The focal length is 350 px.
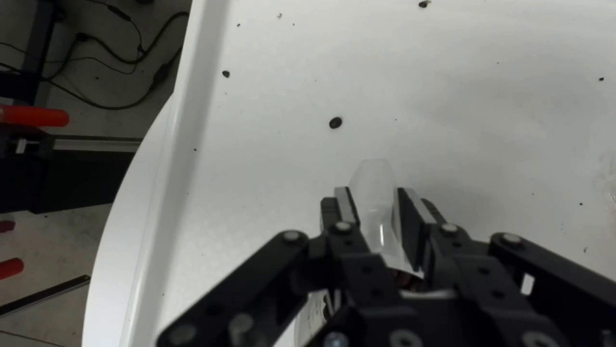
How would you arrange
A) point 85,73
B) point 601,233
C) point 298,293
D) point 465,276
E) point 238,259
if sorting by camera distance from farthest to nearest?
point 85,73, point 238,259, point 601,233, point 298,293, point 465,276

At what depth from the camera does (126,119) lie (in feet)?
4.13

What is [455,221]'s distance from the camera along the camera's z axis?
266mm

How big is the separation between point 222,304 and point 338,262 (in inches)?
1.39

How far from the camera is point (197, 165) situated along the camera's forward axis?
1.032ft

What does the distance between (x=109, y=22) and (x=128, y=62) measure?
162 mm

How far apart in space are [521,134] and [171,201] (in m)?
0.28

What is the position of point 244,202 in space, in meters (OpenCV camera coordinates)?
(-0.055, 0.025, 0.306)

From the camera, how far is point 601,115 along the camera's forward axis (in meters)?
0.24

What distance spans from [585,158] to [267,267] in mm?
252

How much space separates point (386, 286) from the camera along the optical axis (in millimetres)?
93

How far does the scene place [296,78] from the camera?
0.29 metres

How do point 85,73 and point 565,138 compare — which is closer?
point 565,138

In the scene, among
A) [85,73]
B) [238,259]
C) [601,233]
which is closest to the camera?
[601,233]

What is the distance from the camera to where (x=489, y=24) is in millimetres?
257

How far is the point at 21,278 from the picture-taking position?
1400mm

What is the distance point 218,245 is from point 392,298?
9.76 inches

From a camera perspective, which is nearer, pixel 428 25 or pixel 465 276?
pixel 465 276

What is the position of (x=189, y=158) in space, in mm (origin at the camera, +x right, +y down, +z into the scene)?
(-104, -13, 312)

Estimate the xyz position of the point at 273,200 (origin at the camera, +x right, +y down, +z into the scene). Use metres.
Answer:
(-0.029, 0.023, 0.299)

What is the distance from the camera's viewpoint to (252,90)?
0.987 ft

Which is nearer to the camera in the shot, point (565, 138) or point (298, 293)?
point (298, 293)

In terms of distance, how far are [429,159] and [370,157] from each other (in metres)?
0.04
